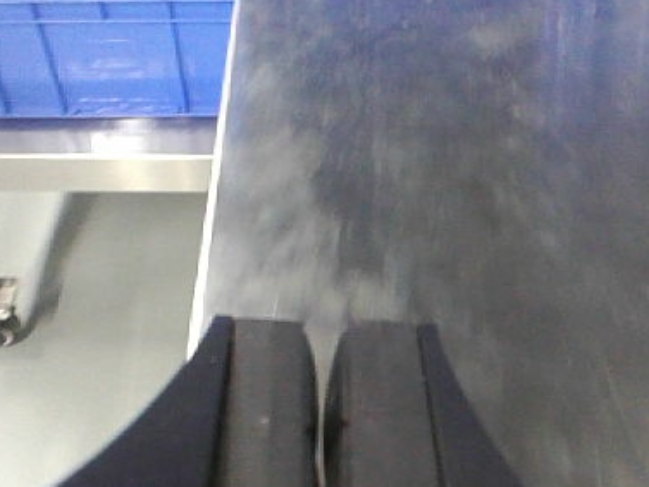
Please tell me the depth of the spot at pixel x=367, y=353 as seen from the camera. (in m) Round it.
0.11
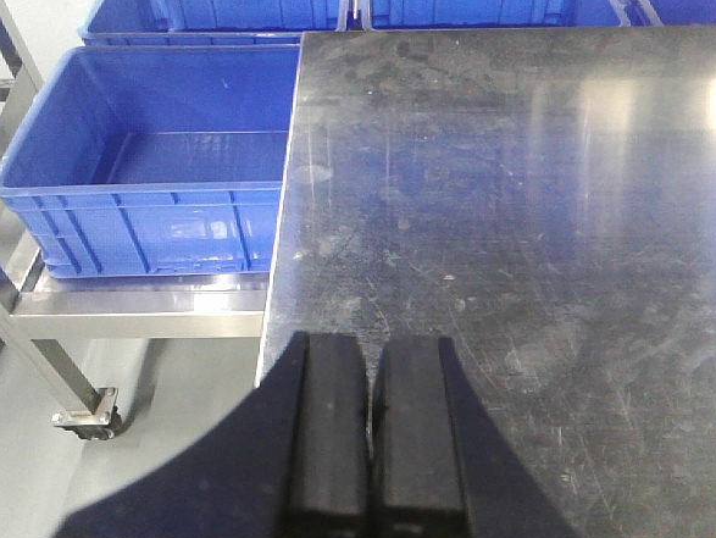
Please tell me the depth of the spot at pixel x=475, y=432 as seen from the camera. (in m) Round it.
0.09
